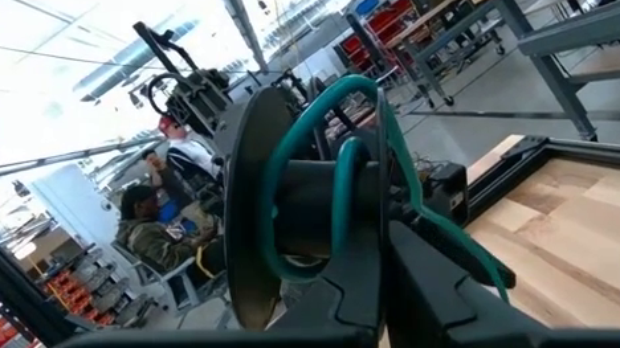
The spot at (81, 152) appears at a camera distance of 4.73 m.
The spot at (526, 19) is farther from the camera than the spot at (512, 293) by 1.40 m.
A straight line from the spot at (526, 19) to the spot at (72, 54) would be 4.23 m long.
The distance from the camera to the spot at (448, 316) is 0.06 m.
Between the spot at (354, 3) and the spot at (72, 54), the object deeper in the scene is the spot at (354, 3).
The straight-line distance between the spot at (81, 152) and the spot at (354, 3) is 3.51 m.
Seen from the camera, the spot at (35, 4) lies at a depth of 3.47 m.
